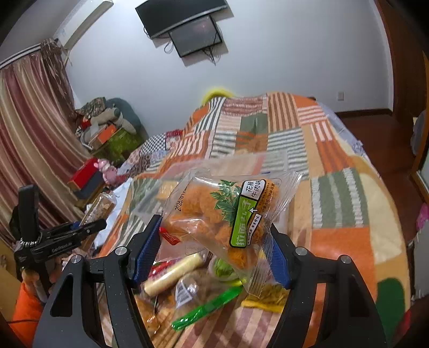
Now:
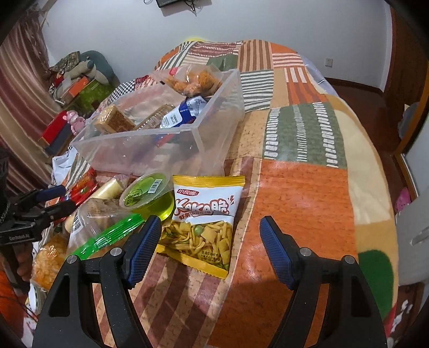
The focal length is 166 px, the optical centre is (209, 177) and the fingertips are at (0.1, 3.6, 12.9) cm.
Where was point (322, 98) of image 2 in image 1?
[349, 162]
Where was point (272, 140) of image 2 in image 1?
[317, 213]
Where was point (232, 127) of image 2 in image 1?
[288, 205]
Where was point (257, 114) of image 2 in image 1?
[301, 186]
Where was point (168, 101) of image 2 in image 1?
[217, 169]
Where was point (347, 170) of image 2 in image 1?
[369, 226]
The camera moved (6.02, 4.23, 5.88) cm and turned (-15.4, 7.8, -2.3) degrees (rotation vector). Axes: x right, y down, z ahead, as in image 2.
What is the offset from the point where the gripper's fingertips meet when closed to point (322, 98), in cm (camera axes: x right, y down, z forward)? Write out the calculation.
Same point in image 1: (349, 162)
Lens distortion: too large to triangulate
Estimated depth: about 20.0 cm
Right of the camera: about 18.3 cm
Down from the camera: about -12.9 cm
Offset = (right, down, depth) - fingertips = (18.3, -12.9, 20.0) - (0.1, 3.6, 12.9) = (18.2, -16.5, 7.1) cm
Between the fingers? no
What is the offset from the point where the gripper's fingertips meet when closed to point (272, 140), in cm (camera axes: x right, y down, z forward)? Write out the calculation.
Same point in image 1: (317, 213)
Lens distortion: too large to triangulate
Estimated depth: about 17.5 cm
Right of the camera: about 7.0 cm
Down from the camera: about -4.2 cm
Offset = (right, down, depth) - fingertips = (7.0, -4.2, 17.5) - (0.1, 3.6, 12.9) = (6.9, -7.8, 4.6) cm
Between the fingers? no
